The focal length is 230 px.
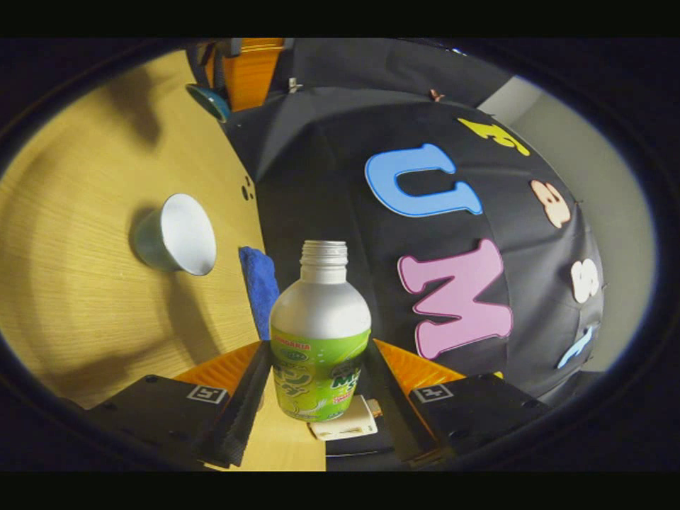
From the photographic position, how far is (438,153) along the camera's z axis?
56.0 cm

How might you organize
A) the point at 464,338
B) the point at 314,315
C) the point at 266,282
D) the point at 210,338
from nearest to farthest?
the point at 314,315, the point at 210,338, the point at 266,282, the point at 464,338

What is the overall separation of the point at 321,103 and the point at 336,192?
0.309m

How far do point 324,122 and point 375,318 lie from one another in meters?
0.625

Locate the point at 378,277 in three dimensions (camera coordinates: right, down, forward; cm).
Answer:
(9.8, 6.3, 56.0)

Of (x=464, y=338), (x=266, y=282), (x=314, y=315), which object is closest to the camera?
(x=314, y=315)

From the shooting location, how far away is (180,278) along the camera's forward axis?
0.181 metres

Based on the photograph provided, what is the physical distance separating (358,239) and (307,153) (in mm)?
327

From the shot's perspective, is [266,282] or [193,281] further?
[266,282]

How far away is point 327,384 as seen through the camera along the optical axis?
12.0 cm

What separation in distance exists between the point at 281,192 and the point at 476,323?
2.299ft

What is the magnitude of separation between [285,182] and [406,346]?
618 millimetres

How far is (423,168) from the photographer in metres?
0.566

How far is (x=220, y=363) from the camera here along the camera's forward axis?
95mm

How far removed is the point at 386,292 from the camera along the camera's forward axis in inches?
21.78

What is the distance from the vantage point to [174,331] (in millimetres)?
143

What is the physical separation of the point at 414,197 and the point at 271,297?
1.482ft

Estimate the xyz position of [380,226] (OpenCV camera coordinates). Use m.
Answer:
(0.105, -0.084, 0.573)

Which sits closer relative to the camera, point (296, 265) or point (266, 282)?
point (266, 282)

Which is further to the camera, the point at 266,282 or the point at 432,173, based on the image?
the point at 432,173

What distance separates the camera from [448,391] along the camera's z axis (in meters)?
0.068

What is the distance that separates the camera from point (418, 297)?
0.541m

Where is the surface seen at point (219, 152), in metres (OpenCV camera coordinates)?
(-0.240, -0.242, 0.367)
